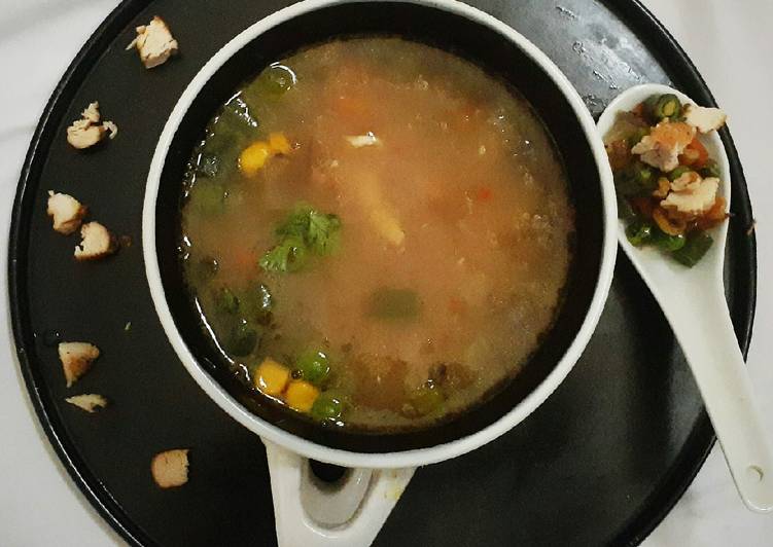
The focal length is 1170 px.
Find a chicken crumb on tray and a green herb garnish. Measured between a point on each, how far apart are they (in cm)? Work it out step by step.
Chicken crumb on tray: at (154, 42), depth ~ 36.7 cm
Green herb garnish: at (302, 239), depth ~ 34.1 cm
Offset across the image ~ 7.9 cm
Depth offset = 36.7 - 34.1 = 2.6 cm
Total distance = sqrt(offset across the image**2 + depth offset**2) = sqrt(7.9**2 + 2.6**2) = 8.3 cm
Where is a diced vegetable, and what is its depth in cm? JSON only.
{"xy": [393, 303], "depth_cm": 34.3}
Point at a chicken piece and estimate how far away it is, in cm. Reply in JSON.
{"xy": [665, 144], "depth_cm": 34.5}
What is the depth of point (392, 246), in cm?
34.4
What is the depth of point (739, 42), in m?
0.397
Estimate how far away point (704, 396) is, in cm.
34.7
